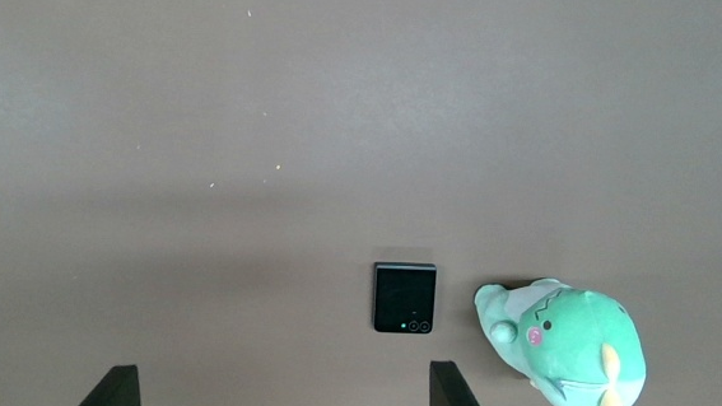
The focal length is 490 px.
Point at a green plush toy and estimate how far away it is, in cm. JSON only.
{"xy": [571, 337], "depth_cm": 42.1}
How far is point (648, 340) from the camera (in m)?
0.592
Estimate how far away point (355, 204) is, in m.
0.585
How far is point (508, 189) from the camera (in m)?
0.578
